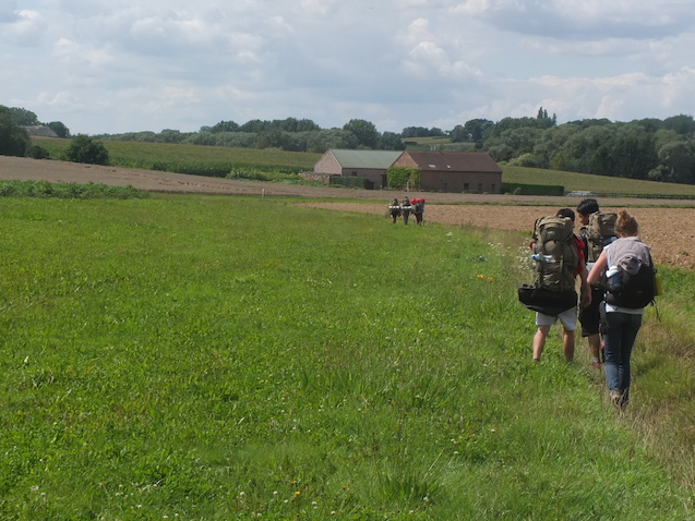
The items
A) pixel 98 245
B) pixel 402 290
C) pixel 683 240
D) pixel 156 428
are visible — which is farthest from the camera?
pixel 683 240

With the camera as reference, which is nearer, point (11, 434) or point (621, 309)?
point (11, 434)

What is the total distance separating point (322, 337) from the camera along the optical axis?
12.2 metres

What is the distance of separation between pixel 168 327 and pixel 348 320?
262cm

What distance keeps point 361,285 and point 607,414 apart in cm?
893

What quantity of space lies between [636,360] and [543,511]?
652 centimetres

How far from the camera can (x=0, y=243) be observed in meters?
20.4

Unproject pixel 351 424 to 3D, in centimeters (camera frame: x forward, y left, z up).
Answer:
(836, -4, -141)

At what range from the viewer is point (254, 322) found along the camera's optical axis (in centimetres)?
1301

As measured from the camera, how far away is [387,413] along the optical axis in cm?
873

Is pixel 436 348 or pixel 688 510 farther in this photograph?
pixel 436 348

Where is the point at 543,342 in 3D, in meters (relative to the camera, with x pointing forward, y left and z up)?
(11.70, -2.38, -0.99)

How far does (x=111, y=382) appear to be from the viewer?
9261 millimetres

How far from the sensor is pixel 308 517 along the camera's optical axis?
20.2 feet

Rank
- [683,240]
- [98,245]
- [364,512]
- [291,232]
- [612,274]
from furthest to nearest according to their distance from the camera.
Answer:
[683,240], [291,232], [98,245], [612,274], [364,512]

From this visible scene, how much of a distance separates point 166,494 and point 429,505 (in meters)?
1.75

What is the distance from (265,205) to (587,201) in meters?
42.5

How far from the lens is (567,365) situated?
11752mm

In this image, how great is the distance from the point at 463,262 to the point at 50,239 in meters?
10.2

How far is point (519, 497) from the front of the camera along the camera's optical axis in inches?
268

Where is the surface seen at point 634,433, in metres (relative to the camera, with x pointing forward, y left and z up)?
(8.76, -2.59, -1.56)

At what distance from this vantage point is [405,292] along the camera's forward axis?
17.5 metres

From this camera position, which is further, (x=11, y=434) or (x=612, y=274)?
(x=612, y=274)
